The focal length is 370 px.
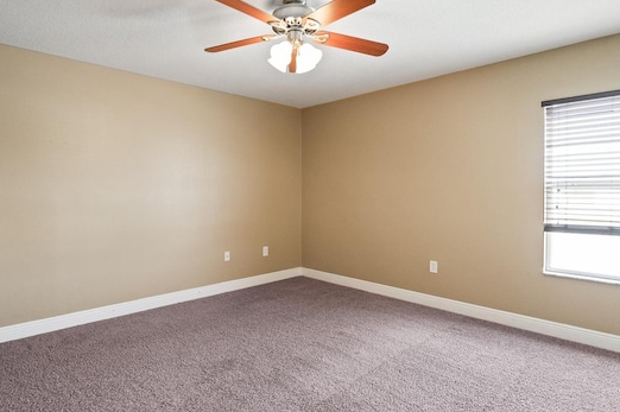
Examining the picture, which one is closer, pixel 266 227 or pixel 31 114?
pixel 31 114

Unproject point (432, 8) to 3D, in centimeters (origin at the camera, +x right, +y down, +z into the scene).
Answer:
(77, -125, 241)

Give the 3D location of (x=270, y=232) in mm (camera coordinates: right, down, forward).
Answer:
(-531, 349, 4923)

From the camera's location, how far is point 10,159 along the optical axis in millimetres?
2947

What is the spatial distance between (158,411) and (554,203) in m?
3.29

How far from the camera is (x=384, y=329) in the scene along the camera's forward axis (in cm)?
328

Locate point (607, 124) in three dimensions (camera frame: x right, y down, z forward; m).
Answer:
(2.26, -0.62, 2.92)

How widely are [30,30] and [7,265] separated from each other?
71.5 inches

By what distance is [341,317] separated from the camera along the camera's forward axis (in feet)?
11.7

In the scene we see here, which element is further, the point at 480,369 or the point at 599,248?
the point at 599,248

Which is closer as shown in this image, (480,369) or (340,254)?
(480,369)

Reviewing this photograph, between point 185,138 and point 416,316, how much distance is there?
3018 millimetres

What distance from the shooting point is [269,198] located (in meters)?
4.91

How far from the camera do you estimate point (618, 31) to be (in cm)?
279

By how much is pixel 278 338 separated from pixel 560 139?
9.28 ft

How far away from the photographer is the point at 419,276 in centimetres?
403

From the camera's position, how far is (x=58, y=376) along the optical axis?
2354 mm

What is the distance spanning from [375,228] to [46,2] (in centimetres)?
357

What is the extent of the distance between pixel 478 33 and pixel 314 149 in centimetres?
264

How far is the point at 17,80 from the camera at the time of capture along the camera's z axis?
2.97 meters

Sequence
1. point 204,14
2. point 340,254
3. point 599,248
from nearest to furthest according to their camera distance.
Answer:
point 204,14 → point 599,248 → point 340,254

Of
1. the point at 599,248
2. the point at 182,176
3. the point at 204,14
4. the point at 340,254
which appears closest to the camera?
the point at 204,14

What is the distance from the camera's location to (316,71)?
3635mm
